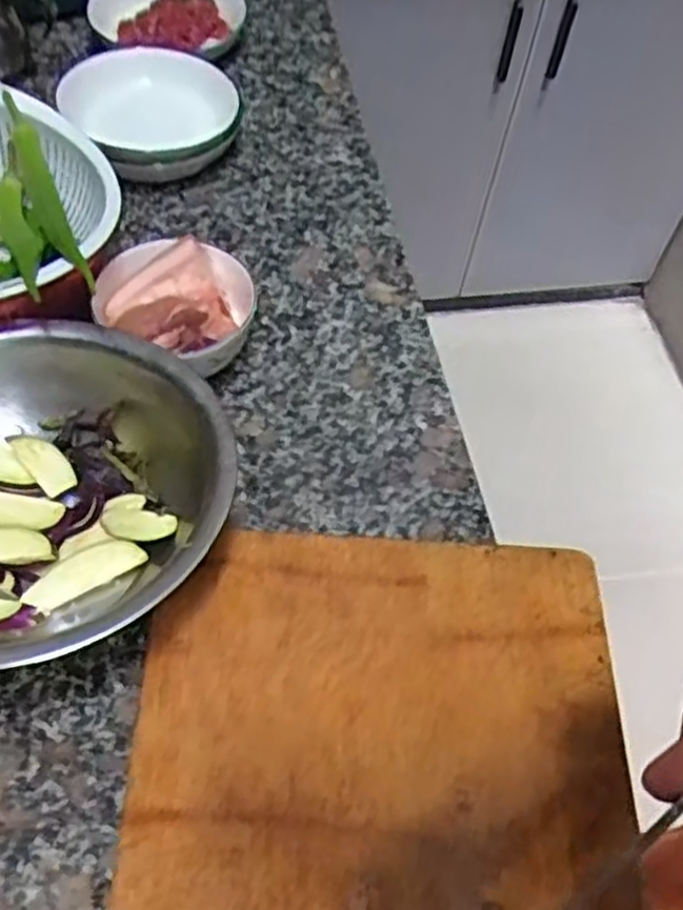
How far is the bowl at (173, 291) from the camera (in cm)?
64.4
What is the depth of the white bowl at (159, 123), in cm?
78.7
